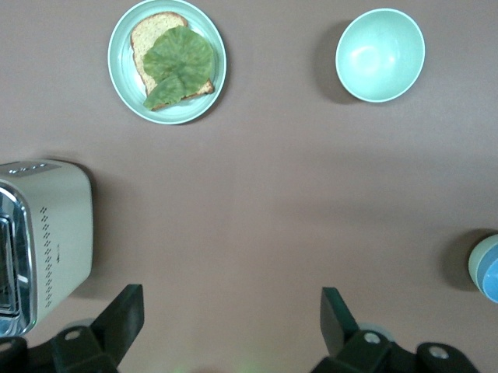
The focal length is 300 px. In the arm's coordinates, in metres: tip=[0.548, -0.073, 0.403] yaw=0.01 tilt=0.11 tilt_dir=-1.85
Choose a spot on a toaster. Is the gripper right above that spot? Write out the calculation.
Toaster: pixel (48, 232)
Going straight down, the gripper lands at: (252, 180)
Gap right in the image ~ -0.305 m
Gap up in the image ~ -0.051 m
Image right, in the arm's axes = (cos(yaw), sin(yaw)) = (cos(0.01), sin(0.01)) = (1.000, 0.010)
Image up, in the arm's axes = (-sin(yaw), cos(yaw)) = (-0.010, 1.000)
Move = gap right * image right + gap up * image up = -0.305 * (1.000, 0.010) + (-0.051) * (-0.010, 1.000) = (-0.304, -0.054) m
New position = tip + move = (0.548, -0.073) + (-0.304, -0.054) = (0.244, -0.127) m
Distance to move = sqrt((-0.304)**2 + (-0.054)**2) = 0.309 m
Lined up (within 0.02 m)? 0.309 >= 0.02, so no
